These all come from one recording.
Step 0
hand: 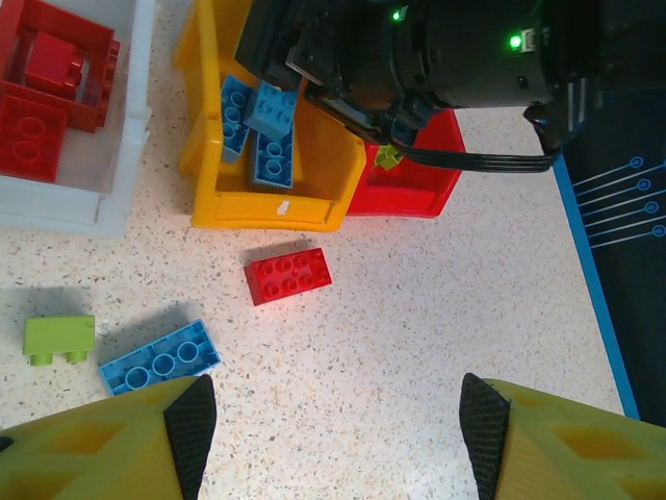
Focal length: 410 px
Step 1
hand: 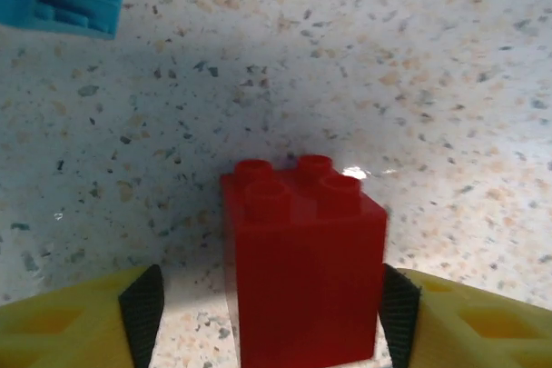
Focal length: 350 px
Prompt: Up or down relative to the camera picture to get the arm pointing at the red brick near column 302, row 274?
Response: Move up in the image.

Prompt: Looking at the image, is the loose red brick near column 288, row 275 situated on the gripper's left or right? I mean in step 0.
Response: Confirmed: left.

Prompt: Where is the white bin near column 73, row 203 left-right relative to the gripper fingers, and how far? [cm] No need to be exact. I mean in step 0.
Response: It's 15 cm to the left.

